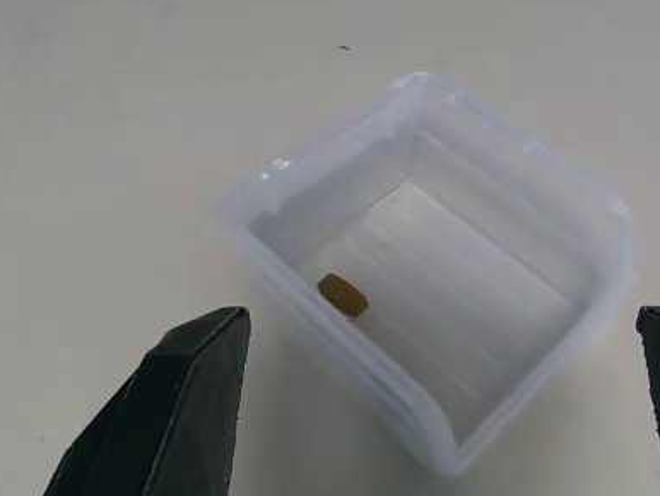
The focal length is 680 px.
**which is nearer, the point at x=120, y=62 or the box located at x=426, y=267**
box located at x=426, y=267

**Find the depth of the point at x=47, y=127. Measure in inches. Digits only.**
12.0

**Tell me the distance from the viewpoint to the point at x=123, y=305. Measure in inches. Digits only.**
9.6

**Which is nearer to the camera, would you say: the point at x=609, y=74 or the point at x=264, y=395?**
point at x=264, y=395

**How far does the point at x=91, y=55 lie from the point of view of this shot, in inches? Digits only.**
13.3

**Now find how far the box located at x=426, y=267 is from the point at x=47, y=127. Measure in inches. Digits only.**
6.9

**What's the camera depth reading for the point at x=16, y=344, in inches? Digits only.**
9.1

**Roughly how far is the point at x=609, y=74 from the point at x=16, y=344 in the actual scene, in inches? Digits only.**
11.7

